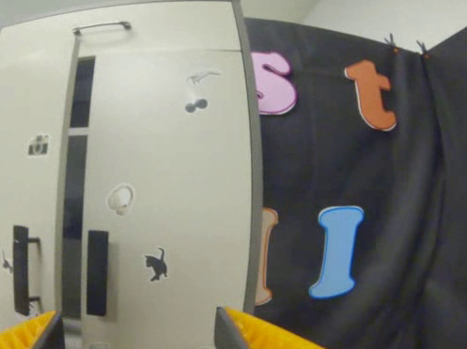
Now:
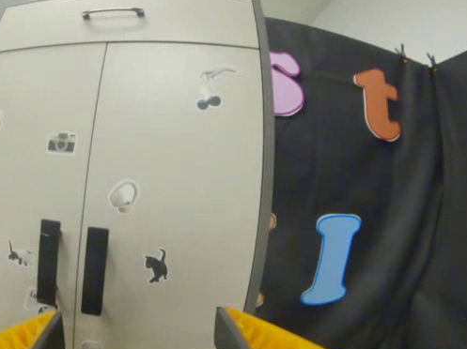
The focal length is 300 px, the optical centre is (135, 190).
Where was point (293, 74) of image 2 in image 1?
[284, 73]
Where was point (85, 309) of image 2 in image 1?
[90, 310]
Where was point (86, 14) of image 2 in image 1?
[77, 30]
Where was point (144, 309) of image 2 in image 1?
[147, 308]
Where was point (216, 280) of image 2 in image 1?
[215, 278]
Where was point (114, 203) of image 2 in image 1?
[111, 206]
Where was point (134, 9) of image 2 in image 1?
[122, 23]
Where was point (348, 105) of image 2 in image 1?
[341, 98]
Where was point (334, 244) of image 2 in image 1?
[338, 237]
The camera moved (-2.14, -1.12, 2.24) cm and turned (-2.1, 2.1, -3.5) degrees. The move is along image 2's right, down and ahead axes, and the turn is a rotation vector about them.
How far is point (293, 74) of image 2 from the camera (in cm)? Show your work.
In image 1: (284, 73)
Lens distortion: too large to triangulate
Depth by eye: about 71.9 cm
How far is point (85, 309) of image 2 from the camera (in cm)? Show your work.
In image 1: (90, 310)
Lens distortion: too large to triangulate
Depth by eye: about 37.1 cm
